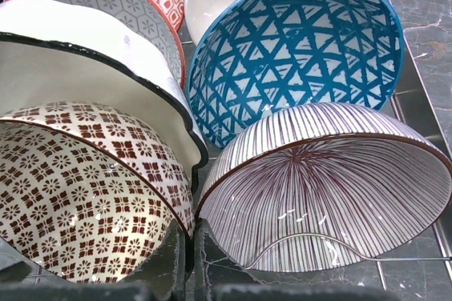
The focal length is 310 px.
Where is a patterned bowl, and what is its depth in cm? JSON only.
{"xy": [272, 54], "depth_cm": 20.6}
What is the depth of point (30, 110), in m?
0.11
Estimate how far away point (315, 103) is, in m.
0.13
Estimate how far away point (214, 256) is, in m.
0.10
